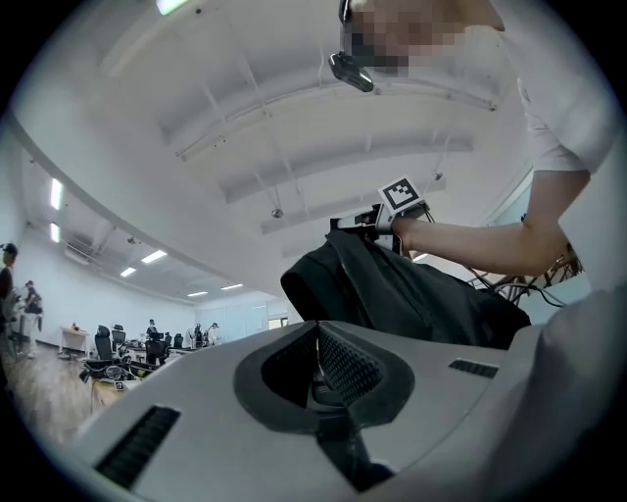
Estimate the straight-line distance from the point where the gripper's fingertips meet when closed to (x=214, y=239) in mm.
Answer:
2716

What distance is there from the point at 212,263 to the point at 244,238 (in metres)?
1.112

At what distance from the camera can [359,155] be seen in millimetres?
2315

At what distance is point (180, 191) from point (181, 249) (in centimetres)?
81.7

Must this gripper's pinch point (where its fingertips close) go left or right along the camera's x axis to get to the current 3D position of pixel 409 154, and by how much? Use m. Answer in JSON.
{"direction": "right", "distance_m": 1.794}

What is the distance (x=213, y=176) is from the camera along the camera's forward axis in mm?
2116

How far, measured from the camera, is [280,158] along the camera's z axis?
216.5 cm

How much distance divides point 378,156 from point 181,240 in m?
3.392

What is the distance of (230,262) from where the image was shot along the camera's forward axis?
258.8cm

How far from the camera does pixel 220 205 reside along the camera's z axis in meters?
2.445

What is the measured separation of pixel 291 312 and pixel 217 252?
12.438 feet

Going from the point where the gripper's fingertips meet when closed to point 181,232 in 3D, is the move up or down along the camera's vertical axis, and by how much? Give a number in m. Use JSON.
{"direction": "up", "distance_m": 0.294}

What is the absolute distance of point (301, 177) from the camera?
2.432m

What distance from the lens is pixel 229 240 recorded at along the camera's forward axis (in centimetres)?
263.1

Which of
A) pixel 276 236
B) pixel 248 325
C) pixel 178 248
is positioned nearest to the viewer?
pixel 178 248

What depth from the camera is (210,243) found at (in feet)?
6.953

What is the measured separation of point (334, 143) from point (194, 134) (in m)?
2.041

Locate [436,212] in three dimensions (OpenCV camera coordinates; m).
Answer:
(4.200, -1.323, 4.159)

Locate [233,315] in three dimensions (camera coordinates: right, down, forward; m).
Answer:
(-3.224, 2.592, 5.246)

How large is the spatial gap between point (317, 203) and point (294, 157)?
1311mm

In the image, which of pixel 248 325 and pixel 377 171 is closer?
pixel 377 171

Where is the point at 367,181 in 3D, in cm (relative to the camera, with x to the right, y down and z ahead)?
(118.2, -151.7, 298.2)

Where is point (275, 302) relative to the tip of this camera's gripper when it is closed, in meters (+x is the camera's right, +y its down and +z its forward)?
(-1.509, 1.979, 5.422)

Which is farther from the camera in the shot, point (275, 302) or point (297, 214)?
point (275, 302)

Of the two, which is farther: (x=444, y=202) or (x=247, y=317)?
(x=247, y=317)

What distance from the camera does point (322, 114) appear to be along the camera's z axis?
163.3 centimetres

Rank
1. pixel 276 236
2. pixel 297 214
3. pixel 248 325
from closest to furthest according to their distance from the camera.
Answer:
pixel 297 214 < pixel 276 236 < pixel 248 325
